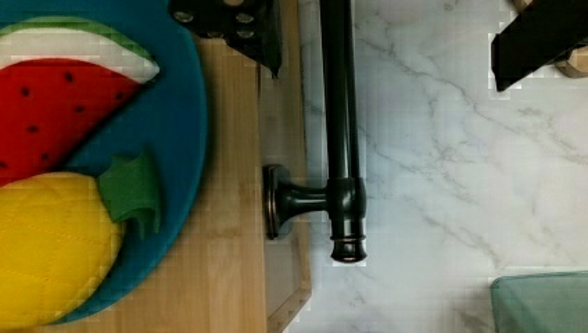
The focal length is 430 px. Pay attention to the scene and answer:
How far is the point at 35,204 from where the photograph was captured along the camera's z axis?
223 millimetres

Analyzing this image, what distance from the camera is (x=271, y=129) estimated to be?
30.2 centimetres

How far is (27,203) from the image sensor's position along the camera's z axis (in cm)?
22.2

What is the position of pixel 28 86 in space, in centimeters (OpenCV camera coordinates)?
(-14.1, -3.9, 22.3)

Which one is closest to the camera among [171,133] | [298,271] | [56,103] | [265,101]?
[56,103]

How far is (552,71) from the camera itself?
13.32 inches

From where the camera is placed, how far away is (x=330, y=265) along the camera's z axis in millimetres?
379

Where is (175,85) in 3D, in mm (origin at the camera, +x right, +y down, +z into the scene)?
(-75, -46, 257)

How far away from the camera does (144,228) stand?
0.25m

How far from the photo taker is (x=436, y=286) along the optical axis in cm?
36.0

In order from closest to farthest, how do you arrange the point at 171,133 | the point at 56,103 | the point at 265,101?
the point at 56,103 < the point at 171,133 < the point at 265,101

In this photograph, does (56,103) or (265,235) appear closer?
(56,103)

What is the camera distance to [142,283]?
27.6 cm

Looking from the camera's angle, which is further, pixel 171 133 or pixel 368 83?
pixel 368 83

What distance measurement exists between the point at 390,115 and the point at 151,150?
201 mm

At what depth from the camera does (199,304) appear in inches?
10.54

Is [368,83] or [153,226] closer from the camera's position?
[153,226]

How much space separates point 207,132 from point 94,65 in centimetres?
7.1

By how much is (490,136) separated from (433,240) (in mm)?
97

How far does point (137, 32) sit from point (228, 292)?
0.557 feet

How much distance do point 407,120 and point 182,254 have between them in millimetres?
213

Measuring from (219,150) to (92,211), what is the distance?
7.8 centimetres

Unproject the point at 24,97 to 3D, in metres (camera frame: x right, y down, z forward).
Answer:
(-0.145, -0.034, 0.225)
